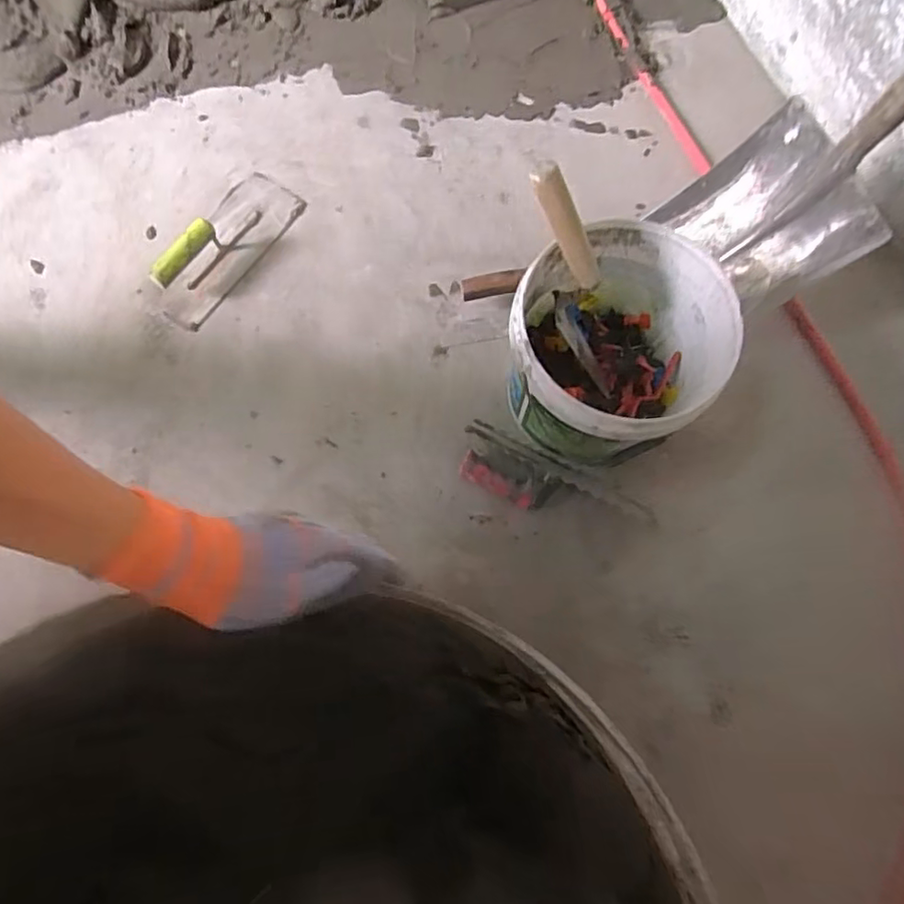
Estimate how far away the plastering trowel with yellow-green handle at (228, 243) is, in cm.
92.0
